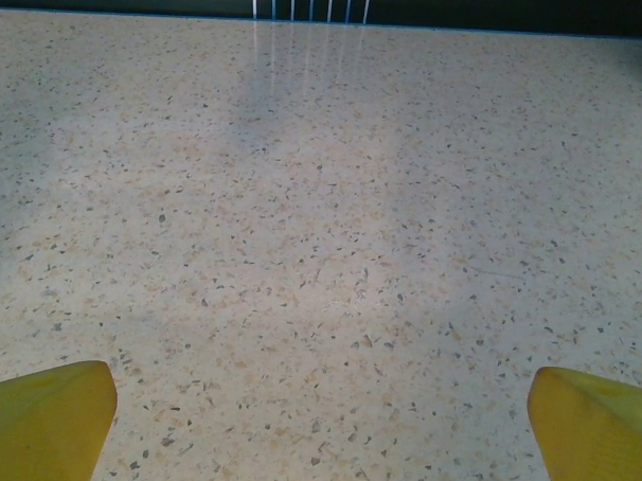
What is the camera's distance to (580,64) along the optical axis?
37.9 cm

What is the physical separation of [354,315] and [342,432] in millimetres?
51

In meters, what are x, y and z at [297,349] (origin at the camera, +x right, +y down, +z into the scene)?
(-0.010, 0.046, 0.174)

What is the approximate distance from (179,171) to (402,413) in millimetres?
174

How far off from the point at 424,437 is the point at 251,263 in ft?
0.348

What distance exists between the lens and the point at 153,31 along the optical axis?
13.64 inches

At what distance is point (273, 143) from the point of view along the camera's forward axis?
0.261 meters

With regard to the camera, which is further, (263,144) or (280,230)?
(263,144)

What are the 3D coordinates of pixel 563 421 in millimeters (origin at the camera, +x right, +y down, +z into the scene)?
(48, 36, 82)

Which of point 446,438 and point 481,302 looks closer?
point 446,438

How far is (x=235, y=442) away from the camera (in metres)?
0.149

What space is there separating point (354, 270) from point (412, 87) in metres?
0.189

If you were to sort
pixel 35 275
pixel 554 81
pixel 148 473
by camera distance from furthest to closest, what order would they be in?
pixel 554 81 > pixel 35 275 > pixel 148 473

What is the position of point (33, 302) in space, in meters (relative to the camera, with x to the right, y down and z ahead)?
(-0.125, 0.027, 0.176)

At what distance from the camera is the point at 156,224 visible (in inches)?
8.29

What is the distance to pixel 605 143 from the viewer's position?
0.297m

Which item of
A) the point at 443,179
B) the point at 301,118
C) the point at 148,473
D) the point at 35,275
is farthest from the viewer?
the point at 301,118

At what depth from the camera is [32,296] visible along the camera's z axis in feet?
0.582

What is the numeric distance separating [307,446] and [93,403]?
0.088m

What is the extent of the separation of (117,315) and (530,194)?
237 mm

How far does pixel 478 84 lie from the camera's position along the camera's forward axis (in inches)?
13.26

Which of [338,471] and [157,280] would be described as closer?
[338,471]

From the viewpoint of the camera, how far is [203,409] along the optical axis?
6.09 inches
